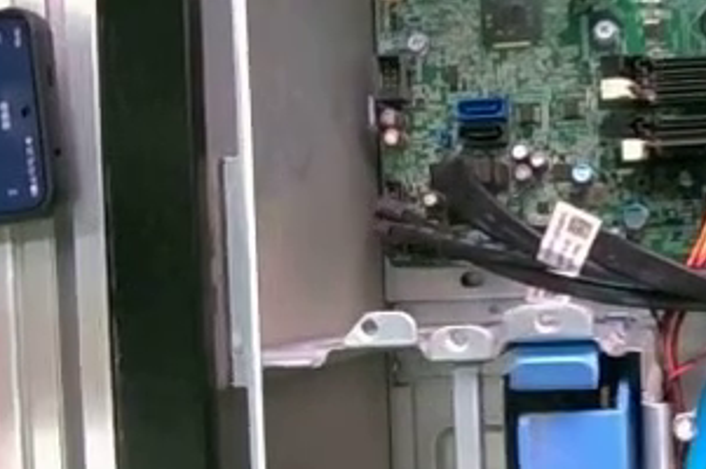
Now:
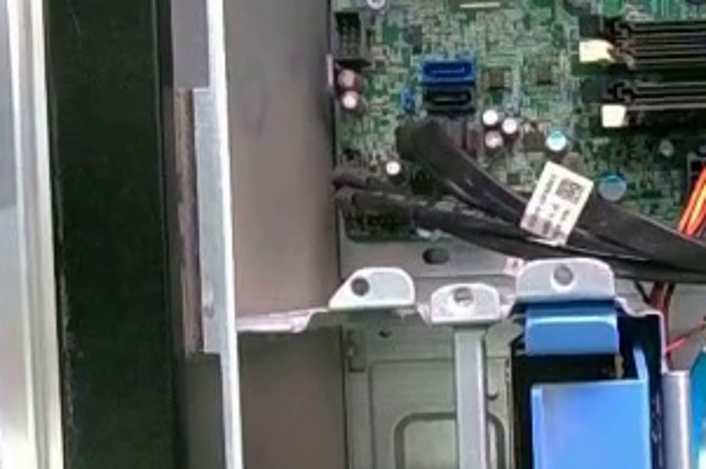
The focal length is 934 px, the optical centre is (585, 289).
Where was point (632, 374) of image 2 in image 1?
[613, 404]
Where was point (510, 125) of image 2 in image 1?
[538, 158]
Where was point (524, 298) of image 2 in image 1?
[513, 340]
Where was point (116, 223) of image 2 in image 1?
[158, 276]
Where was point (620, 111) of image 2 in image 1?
[638, 145]
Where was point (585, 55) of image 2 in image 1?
[606, 92]
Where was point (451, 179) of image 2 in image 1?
[475, 215]
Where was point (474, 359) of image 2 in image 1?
[472, 391]
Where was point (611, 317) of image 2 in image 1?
[590, 356]
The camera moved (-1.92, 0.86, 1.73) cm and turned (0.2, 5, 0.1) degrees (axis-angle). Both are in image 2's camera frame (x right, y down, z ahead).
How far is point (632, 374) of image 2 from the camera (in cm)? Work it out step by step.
In image 1: (613, 404)
Lens distortion: small
Without the rotation = (613, 404) rotated by (-0.2, -5, -0.1) degrees = (532, 407)
Parallax in x = 532 - 632 = -100 px
Pixels from centre = 532 - 585 = -53 px
Depth = (focal length × move right - pixels from centre × move ahead) / parallax = (934 × (-1.92) - (-53) × 1.73) / (-100) = (-1793.28 - (-91.69)) / (-100) = -1701.59 / (-100) = 17.0 cm
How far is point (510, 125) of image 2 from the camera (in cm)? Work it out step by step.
In image 1: (538, 158)
Lens distortion: small
Without the rotation = (538, 158) rotated by (-0.2, -5, -0.1) degrees = (456, 160)
Parallax in x = 456 - 510 = -54 px
Pixels from centre = 456 - 585 = -129 px
Depth = (focal length × move right - pixels from centre × move ahead) / parallax = (934 × (-1.92) - (-129) × 1.73) / (-54) = (-1793.28 - (-223.17)) / (-54) = -1570.11 / (-54) = 29.1 cm
